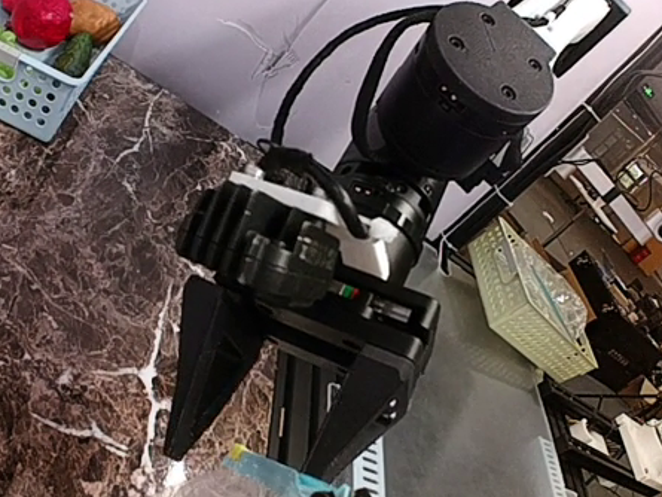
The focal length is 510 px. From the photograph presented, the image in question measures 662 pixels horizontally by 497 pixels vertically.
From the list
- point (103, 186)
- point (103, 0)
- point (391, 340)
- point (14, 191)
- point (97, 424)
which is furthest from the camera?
point (103, 0)

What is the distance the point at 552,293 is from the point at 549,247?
11.084ft

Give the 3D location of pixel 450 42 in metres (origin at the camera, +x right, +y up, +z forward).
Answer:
(0.045, 0.077, 0.178)

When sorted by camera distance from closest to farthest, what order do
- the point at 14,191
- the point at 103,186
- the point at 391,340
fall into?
1. the point at 391,340
2. the point at 14,191
3. the point at 103,186

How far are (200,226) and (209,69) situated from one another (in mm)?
647

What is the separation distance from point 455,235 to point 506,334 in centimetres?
19.1

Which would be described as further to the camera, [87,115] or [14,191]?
[87,115]

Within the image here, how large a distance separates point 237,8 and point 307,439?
1.839 feet

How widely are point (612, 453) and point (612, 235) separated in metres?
3.748

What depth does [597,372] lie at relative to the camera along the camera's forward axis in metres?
3.435

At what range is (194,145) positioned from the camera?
60.6cm

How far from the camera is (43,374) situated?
0.304m

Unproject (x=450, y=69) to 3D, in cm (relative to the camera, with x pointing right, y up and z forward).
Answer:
(4.3, 6.5, 17.4)

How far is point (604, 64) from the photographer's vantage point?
675 millimetres

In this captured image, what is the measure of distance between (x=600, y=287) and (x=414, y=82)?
374.8 cm

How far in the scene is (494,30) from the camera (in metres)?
0.190

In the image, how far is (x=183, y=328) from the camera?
0.207 m

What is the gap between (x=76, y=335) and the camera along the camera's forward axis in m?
0.341

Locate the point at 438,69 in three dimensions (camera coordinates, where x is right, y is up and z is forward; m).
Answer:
(0.040, 0.066, 0.179)

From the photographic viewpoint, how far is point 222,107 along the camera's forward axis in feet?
2.438

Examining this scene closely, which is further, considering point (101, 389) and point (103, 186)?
point (103, 186)

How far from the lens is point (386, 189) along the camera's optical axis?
0.765 ft

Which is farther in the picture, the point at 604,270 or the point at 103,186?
the point at 604,270
